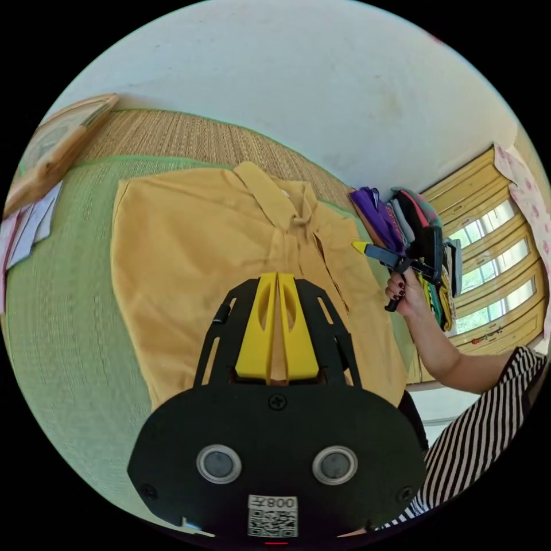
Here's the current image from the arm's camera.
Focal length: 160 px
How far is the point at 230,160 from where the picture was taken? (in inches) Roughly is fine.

14

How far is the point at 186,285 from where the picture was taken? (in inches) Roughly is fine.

8

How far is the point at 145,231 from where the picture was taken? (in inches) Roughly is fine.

7

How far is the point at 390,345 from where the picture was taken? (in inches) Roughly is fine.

19

